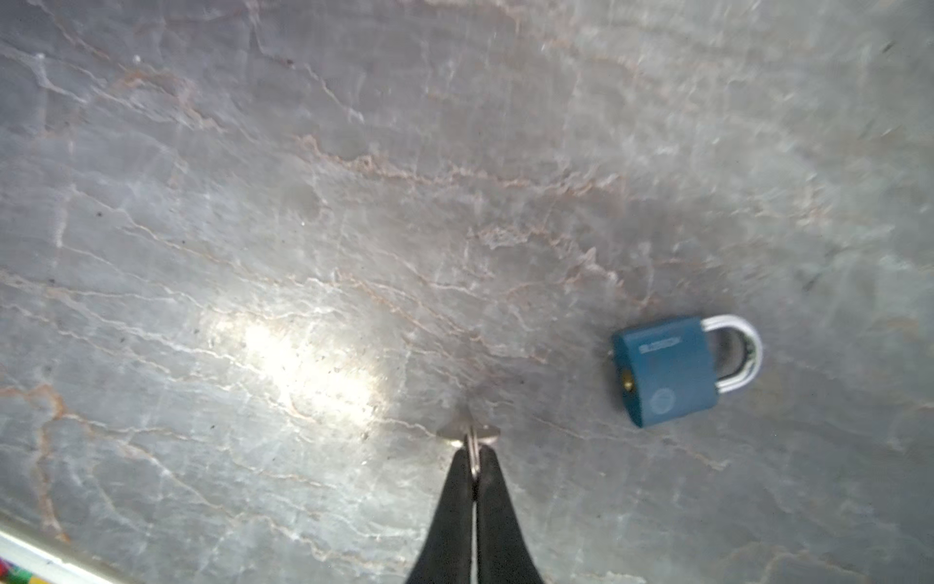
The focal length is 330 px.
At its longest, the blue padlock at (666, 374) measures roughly 6.4 cm.
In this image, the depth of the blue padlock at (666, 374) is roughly 13.3 cm.
